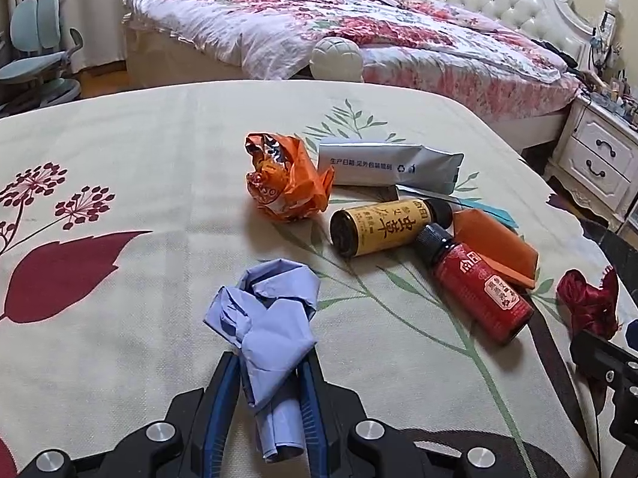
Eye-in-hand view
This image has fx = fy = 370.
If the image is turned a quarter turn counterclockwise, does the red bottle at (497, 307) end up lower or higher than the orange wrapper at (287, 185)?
higher
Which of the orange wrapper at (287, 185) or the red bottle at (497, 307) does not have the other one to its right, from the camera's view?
the red bottle
